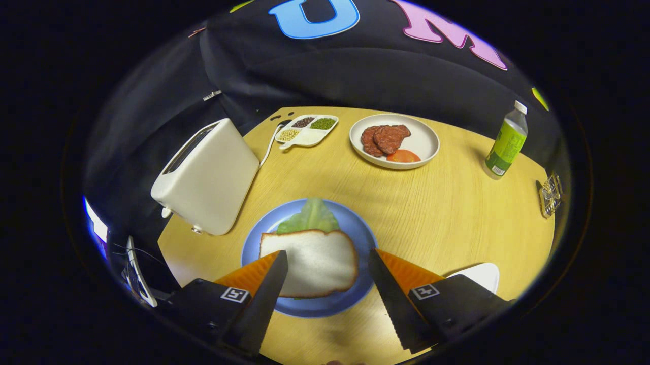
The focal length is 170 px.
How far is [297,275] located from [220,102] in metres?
1.00

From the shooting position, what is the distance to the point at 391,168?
1.003ft

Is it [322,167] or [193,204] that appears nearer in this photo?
[193,204]

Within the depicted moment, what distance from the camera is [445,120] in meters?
0.40

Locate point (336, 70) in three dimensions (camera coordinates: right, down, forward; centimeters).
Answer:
(2.4, -45.3, 41.8)

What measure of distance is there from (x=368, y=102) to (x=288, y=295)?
0.62 metres

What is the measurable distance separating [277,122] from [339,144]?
1.005 ft

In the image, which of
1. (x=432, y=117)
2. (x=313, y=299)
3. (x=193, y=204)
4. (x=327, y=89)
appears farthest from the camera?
(x=327, y=89)

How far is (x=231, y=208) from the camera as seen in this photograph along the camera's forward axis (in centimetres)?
27.5

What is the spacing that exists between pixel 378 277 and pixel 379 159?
0.23 metres

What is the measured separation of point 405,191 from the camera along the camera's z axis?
0.875 ft

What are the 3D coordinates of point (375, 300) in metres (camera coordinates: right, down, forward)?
(0.058, 0.164, 0.162)

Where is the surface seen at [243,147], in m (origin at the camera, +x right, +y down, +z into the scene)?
(-0.185, -0.102, 0.313)

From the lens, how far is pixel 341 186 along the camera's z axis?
301 millimetres

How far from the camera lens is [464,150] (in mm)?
300

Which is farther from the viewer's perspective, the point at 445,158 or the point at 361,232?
the point at 445,158

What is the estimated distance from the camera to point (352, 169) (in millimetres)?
326

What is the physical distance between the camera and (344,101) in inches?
20.76

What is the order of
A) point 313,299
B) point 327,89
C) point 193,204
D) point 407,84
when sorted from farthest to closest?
point 327,89, point 407,84, point 193,204, point 313,299

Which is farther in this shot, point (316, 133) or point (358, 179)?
point (316, 133)

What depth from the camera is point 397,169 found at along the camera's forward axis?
11.94 inches

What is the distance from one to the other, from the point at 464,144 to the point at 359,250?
39.5 cm

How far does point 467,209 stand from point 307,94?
26.66 inches
